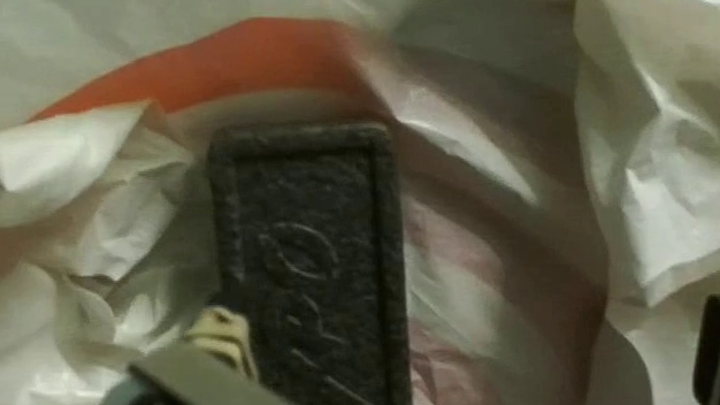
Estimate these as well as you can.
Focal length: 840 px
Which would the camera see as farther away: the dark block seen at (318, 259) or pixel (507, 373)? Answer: pixel (507, 373)
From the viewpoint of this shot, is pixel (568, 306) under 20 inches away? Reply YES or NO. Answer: YES
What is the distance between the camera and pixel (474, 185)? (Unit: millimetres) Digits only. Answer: 233
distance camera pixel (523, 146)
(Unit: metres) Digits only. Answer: 0.23
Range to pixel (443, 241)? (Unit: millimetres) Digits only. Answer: 239
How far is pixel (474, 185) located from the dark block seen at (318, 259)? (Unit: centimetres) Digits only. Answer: 5
